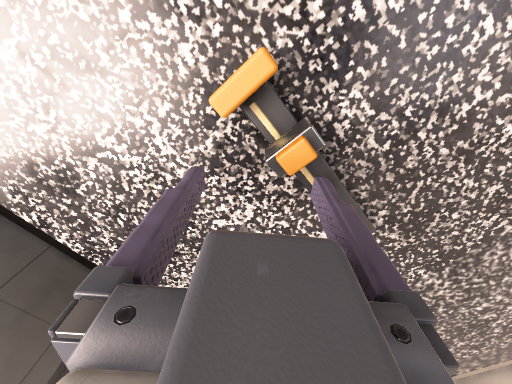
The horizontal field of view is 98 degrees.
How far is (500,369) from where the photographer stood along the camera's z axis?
363 millimetres

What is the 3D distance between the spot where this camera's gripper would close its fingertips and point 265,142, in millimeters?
34

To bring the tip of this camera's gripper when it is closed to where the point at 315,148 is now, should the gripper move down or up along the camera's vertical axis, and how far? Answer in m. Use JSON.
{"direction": "up", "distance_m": 0.020}

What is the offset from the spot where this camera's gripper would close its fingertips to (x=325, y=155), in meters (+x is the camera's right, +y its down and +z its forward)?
(0.055, -0.022, 0.015)

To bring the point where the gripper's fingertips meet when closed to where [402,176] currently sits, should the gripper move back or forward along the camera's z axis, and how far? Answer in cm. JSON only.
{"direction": "forward", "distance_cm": 2.3}

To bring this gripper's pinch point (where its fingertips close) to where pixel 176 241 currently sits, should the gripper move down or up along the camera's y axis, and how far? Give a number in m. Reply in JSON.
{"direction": "down", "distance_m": 0.032}

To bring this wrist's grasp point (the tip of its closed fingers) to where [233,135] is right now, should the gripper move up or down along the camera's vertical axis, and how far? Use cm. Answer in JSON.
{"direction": "up", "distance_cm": 3.7}

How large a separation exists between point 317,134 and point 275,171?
3.6 cm

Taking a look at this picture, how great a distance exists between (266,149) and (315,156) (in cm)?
4.1

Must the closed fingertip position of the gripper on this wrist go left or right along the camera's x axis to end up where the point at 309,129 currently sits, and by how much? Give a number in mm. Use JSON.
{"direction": "right", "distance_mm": 31}

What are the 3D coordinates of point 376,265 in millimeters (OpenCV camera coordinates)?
(48, 29, 89)

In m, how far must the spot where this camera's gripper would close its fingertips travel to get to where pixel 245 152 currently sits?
0.031

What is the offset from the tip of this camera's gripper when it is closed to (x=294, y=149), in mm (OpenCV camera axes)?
(21, -18, -34)

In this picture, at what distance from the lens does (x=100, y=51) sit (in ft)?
0.494

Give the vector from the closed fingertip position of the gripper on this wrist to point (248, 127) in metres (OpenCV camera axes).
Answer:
(-0.008, -0.043, 0.005)

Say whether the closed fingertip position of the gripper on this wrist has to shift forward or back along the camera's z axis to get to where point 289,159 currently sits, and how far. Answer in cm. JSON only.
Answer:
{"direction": "back", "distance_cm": 3.1}

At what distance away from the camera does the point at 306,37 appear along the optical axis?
0.145 metres

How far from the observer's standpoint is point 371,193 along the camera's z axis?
0.654 ft

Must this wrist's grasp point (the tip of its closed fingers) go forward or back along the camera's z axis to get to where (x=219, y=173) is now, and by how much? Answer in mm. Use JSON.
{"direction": "forward", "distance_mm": 24}

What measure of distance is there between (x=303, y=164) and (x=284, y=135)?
0.031m
